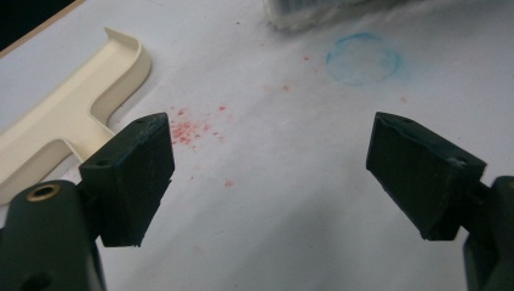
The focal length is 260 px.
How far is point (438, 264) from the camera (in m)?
0.11
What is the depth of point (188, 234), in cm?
14.1
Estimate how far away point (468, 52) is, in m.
0.15
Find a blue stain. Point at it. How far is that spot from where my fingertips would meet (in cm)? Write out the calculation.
Where the fingertips would meet: at (268, 134), depth ≈ 10.8 cm
Blue stain: at (363, 61), depth ≈ 17.2 cm
Forward = object depth − fingertip depth = 17.2 − 10.8 = 6.4 cm
Right of the fingertips ≈ 6.5 cm
Down from the fingertips ≈ -5.1 cm
Straight-line distance = √(forward² + right² + down²) = √(6.4² + 6.5² + (-5.1)²) = 10.5 cm
